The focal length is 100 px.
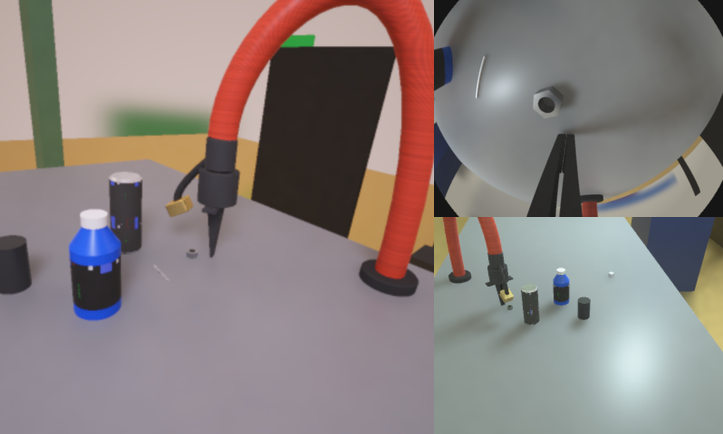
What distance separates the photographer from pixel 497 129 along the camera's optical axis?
0.304ft

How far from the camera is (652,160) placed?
0.126m

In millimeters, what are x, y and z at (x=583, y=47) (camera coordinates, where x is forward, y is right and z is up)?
(56, 3, 39)

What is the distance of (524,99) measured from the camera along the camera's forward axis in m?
0.074

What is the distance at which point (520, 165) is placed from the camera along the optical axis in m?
0.132

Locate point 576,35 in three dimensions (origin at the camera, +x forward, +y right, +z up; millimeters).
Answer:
(52, -1, 46)

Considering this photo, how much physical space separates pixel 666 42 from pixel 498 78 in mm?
145

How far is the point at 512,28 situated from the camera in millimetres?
46

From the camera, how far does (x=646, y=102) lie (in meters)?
0.074

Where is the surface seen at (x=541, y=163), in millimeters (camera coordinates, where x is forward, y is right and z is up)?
(121, -52, -78)

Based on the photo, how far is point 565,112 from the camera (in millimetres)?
79

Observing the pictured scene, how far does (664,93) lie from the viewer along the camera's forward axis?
0.226ft

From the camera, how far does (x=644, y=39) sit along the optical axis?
0.050 m
